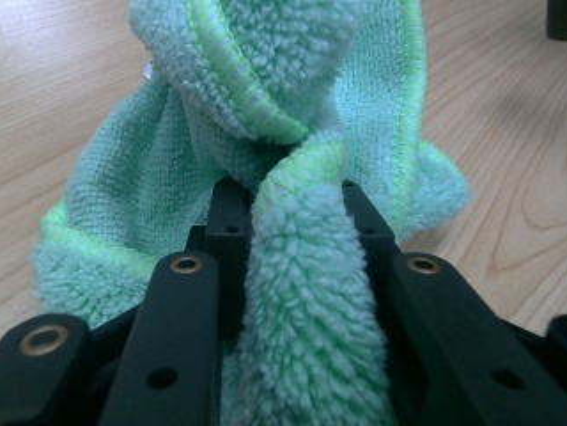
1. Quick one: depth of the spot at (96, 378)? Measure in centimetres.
It's 5.8 centimeters away.
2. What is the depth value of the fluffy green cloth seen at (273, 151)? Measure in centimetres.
About 9.4 centimeters from the camera.
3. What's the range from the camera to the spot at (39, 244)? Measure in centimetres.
The camera is 10.0 centimeters from the spot at (39, 244).
